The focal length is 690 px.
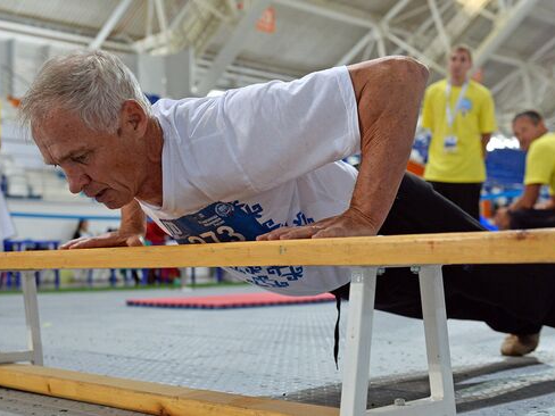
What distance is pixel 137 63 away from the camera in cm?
1191

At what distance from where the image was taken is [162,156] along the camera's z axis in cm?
125

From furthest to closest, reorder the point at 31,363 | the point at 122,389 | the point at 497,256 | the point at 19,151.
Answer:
the point at 19,151 > the point at 31,363 > the point at 122,389 > the point at 497,256

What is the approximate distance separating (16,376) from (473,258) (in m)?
1.23

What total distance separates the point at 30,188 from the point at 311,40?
19.7 feet

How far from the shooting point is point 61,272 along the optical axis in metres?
8.63

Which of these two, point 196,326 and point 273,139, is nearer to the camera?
point 273,139

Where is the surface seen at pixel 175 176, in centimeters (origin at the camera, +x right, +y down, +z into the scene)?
(-18, -6, 123)

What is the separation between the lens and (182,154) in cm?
123

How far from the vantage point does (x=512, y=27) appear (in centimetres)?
1183

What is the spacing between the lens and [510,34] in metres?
12.7

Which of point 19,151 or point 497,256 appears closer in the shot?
point 497,256

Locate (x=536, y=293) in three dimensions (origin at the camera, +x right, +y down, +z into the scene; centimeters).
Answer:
(59, 20, 158)

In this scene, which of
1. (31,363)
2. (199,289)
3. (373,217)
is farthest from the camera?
(199,289)

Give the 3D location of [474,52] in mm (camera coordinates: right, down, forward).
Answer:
(3701, -2912, 12935)

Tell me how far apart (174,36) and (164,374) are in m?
11.0

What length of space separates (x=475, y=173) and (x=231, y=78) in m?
10.6

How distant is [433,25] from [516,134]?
34.7 ft

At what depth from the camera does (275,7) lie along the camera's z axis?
11946 millimetres

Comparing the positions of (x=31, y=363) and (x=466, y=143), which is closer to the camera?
(x=31, y=363)

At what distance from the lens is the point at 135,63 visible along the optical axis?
11.9 m

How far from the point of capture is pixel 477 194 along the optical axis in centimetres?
357

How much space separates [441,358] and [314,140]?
16.2 inches
